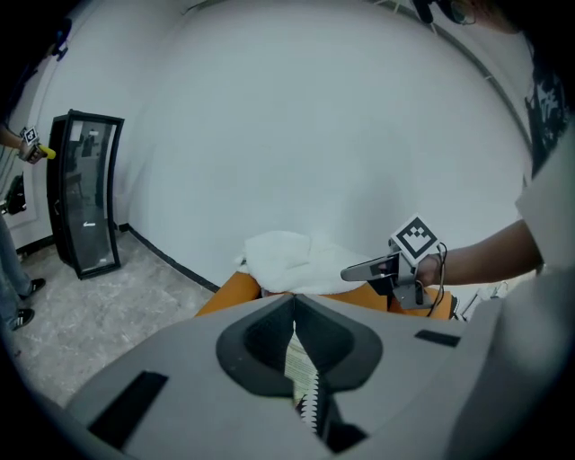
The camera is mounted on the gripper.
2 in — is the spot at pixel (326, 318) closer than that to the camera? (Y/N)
N.
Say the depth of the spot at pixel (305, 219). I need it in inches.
24.3
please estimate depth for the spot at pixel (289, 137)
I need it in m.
0.534
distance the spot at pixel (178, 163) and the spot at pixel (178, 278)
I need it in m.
0.852
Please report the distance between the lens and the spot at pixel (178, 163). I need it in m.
0.670
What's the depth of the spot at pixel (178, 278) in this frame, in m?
0.867
